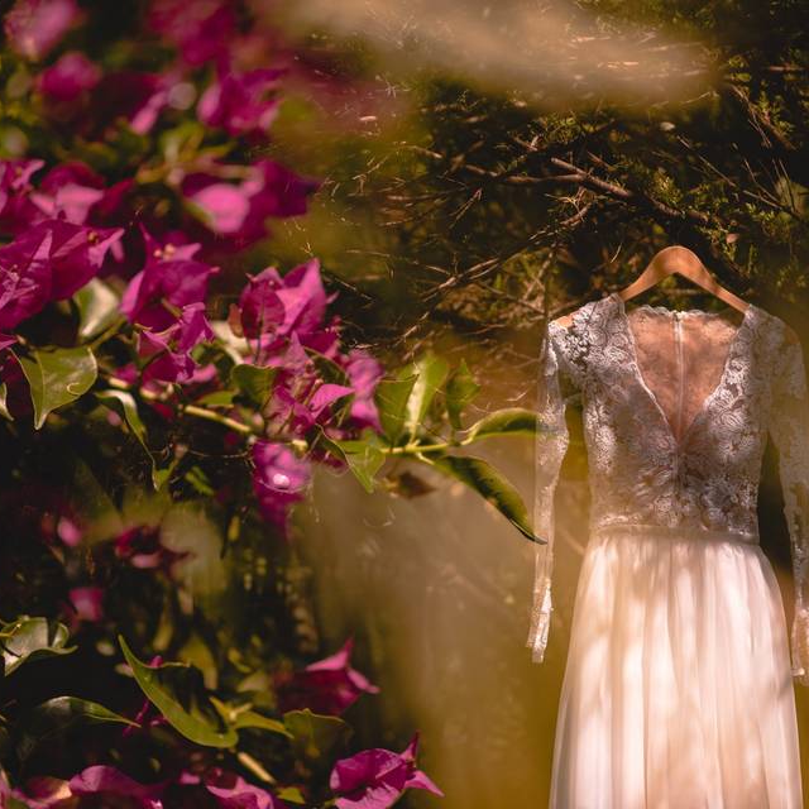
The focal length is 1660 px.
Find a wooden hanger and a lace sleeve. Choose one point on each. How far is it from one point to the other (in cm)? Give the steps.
Wooden hanger: pixel (674, 267), depth: about 288.2 cm
Lace sleeve: pixel (799, 512), depth: about 293.9 cm
Gap across the image: about 48.8 cm
Depth gap = 293.9 - 288.2 = 5.7 cm
Distance = sqrt(gap across the image^2 + depth gap^2) = sqrt(48.8^2 + 5.7^2) = 49.1 cm
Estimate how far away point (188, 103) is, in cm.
202.6
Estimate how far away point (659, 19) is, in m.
2.808
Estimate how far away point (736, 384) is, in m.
2.935
